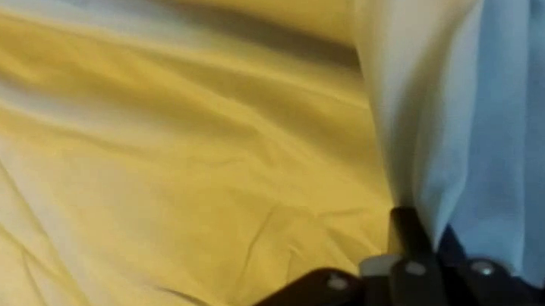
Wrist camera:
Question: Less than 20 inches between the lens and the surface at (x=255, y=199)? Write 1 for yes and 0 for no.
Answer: 1

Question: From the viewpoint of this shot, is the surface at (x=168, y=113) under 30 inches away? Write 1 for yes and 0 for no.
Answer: 1

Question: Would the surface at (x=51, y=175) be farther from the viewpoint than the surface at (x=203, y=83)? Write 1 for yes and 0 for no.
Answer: 1

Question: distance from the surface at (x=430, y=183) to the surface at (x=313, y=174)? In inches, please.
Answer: The distance of the surface at (x=430, y=183) from the surface at (x=313, y=174) is about 5.8 inches.

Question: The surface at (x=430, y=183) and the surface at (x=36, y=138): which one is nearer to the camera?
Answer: In the comparison between the surface at (x=430, y=183) and the surface at (x=36, y=138), the closer to the camera is the surface at (x=430, y=183).

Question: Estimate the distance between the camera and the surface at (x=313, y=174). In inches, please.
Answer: From the viewpoint of this photo, the surface at (x=313, y=174) is 11.6 inches away.

